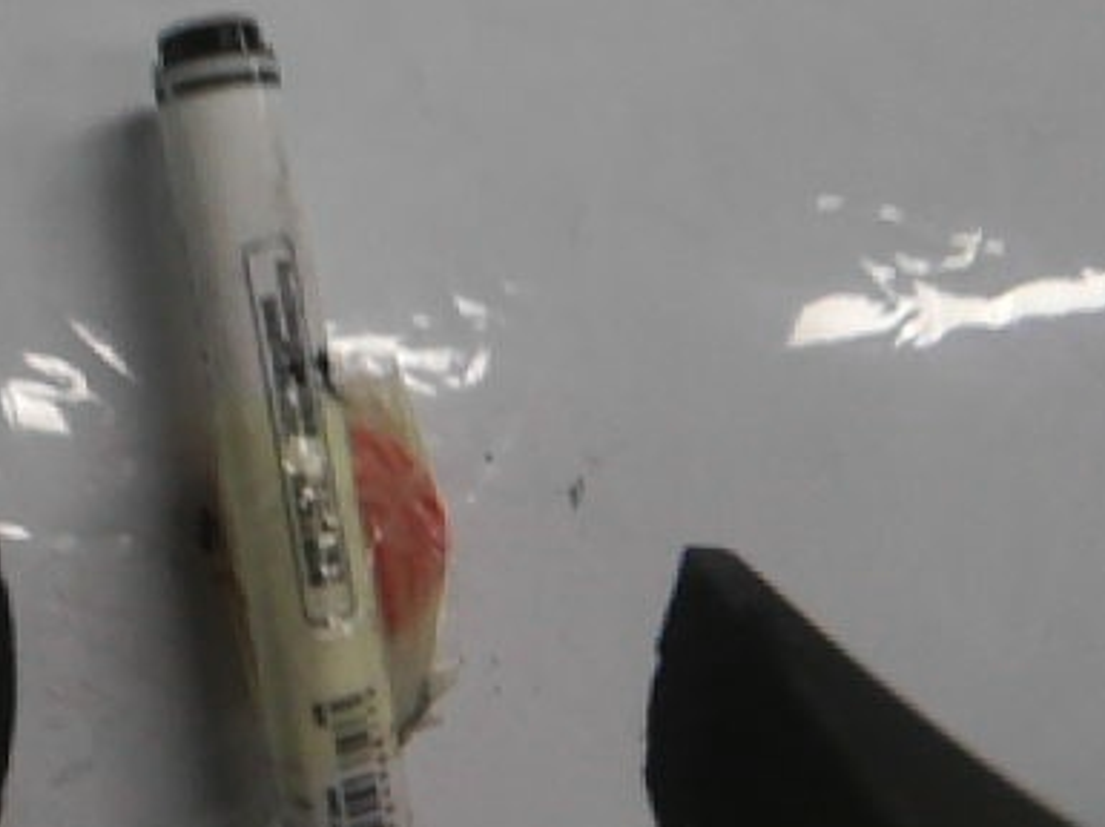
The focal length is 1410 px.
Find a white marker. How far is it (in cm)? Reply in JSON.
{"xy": [276, 417], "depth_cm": 16.6}
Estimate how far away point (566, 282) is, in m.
0.20
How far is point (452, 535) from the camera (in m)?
0.20
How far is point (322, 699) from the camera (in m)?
0.17
